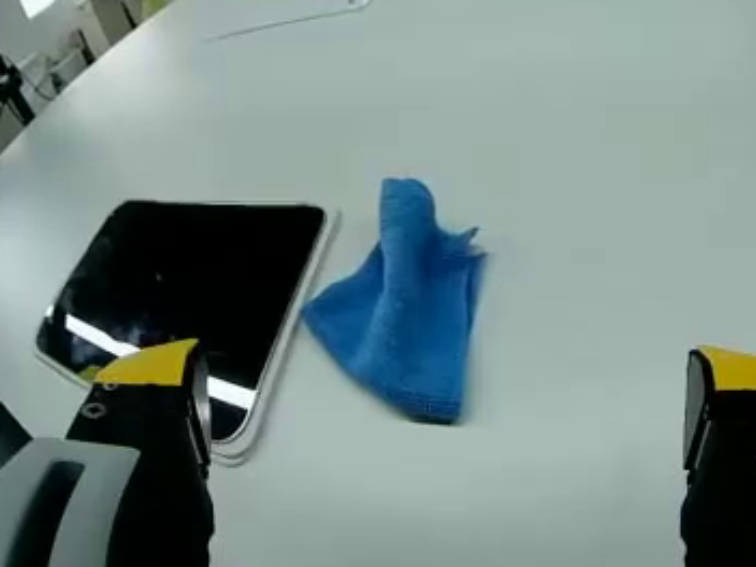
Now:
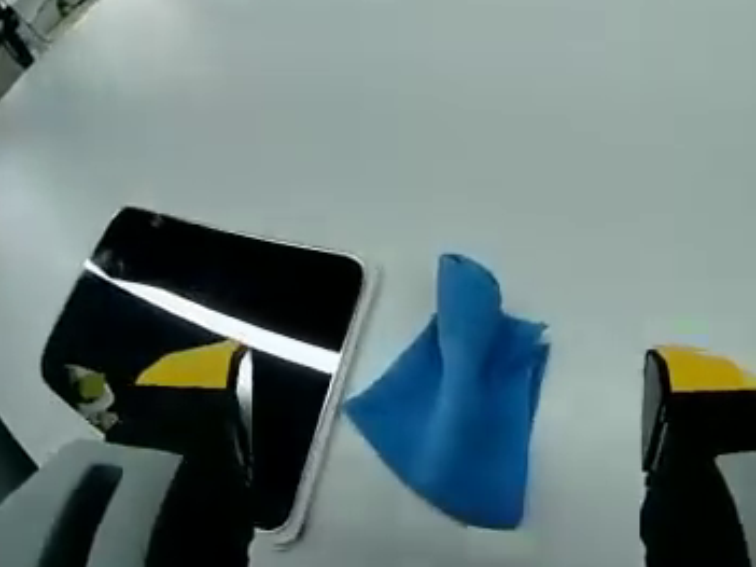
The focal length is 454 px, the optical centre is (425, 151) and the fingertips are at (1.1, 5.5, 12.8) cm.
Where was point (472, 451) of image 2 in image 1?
[412, 344]
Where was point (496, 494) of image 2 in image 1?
[435, 381]
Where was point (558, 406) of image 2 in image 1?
[497, 311]
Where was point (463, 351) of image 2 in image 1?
[400, 247]
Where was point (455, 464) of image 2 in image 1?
[396, 356]
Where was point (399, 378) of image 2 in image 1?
[348, 282]
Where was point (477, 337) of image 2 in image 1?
[412, 236]
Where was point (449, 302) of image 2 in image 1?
[387, 208]
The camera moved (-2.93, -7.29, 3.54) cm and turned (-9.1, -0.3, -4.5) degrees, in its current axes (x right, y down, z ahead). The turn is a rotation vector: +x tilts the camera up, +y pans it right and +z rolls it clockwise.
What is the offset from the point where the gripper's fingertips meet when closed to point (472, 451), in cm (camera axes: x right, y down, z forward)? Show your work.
Same point in image 1: (412, 344)
Lens distortion: too large to triangulate
Estimated depth ≈ 15.7 cm
Right of the camera ≈ 2.0 cm
Down from the camera ≈ 12.4 cm
Offset = (right, down, depth) - fingertips = (2.0, 12.4, 15.7) - (1.1, 5.5, 12.8) = (0.9, 6.9, 2.9) cm
Between the fingers? no
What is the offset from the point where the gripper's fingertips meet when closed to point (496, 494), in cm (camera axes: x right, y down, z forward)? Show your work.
Same point in image 1: (435, 381)
Lens distortion: too large to triangulate
Estimated depth ≈ 14.4 cm
Right of the camera ≈ 2.9 cm
Down from the camera ≈ 13.9 cm
Offset = (right, down, depth) - fingertips = (2.9, 13.9, 14.4) - (1.1, 5.5, 12.8) = (1.8, 8.4, 1.6) cm
Between the fingers? no
